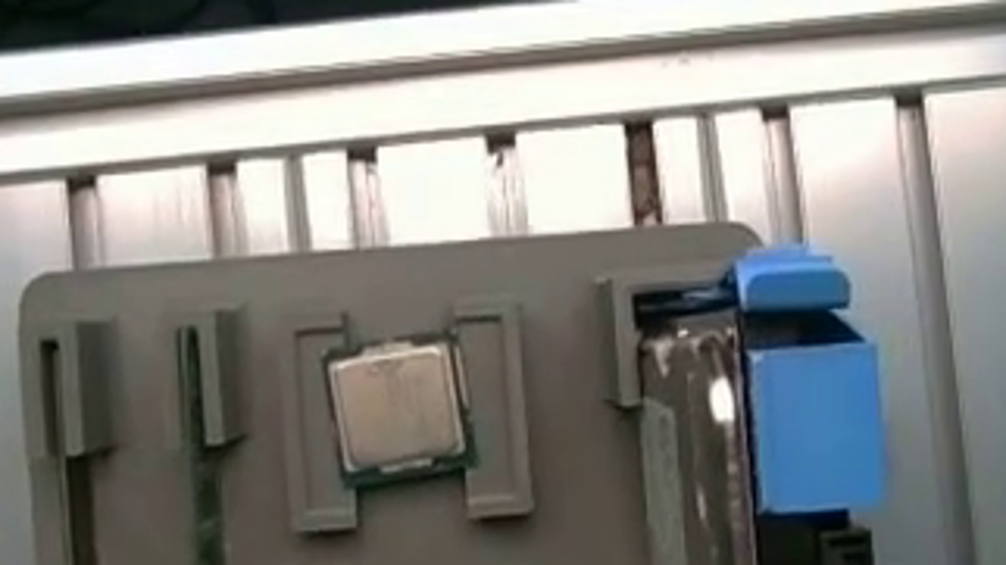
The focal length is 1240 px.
Operator: Let me know whether the processor chip exceeds 0.014 meters in width.
Options: No | Yes
Robot: Yes
